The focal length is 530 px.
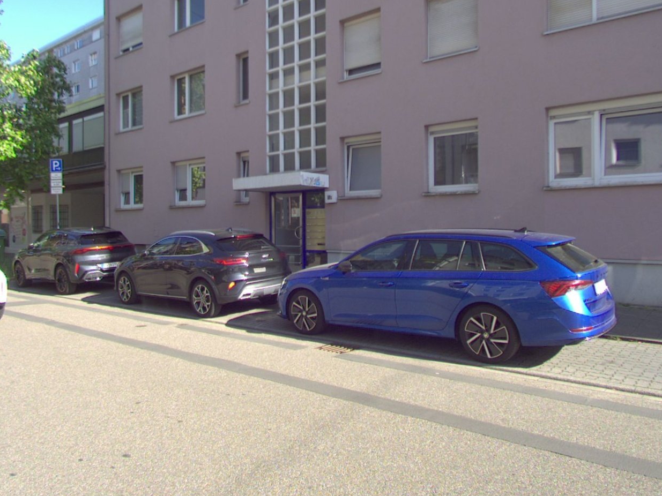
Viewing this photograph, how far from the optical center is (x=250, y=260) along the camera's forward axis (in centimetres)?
923

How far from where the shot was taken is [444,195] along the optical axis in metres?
11.1

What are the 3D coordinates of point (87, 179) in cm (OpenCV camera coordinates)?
(-1031, -282, 2185)

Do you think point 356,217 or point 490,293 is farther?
point 356,217

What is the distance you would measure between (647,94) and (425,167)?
4.05 meters

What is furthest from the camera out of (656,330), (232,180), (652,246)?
(232,180)

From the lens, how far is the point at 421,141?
1144 cm

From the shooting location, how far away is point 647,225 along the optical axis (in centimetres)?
907

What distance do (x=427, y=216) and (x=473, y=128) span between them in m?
1.96

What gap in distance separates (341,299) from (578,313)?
9.49ft

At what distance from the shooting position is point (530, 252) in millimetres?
6077

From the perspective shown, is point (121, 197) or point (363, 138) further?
point (121, 197)

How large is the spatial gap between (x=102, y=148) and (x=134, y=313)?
52.6ft

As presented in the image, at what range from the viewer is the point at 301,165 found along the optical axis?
13.8 m

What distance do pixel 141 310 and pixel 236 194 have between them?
219 inches

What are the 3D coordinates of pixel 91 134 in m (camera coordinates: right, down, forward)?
(-11.19, -5.15, 24.02)

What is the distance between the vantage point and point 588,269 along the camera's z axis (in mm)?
5877

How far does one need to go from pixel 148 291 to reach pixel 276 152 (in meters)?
5.41

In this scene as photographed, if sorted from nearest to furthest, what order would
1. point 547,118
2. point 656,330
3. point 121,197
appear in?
point 656,330, point 547,118, point 121,197

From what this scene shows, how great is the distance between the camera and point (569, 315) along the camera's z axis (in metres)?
5.77

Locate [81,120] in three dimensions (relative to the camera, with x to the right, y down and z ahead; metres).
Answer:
(-11.97, -5.95, 24.53)

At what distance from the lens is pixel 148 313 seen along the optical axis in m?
10.0
